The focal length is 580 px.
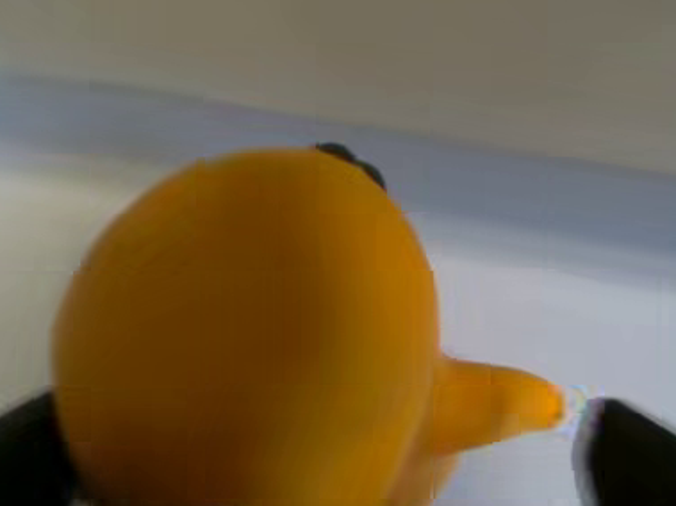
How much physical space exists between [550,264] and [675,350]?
52mm

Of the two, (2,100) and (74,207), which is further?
(2,100)

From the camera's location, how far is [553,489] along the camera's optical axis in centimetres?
18.5

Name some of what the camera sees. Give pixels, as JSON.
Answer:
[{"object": "orange duck toy", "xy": [257, 357]}]

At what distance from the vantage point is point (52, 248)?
22.9 centimetres

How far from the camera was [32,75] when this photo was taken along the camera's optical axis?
11.27 inches

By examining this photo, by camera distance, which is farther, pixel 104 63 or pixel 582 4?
pixel 104 63

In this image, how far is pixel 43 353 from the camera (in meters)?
0.204

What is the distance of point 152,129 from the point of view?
0.268 meters

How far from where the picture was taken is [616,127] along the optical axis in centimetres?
24.2

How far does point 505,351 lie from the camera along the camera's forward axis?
0.211 metres

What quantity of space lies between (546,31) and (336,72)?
0.083 m

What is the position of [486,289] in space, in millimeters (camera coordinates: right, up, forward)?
(57, -14, 226)

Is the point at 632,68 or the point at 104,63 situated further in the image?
the point at 104,63

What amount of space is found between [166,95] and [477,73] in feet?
0.482

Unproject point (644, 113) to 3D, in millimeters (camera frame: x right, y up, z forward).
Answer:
(121, 55, 233)

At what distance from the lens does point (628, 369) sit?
209 mm

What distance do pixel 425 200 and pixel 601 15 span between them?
0.304 feet
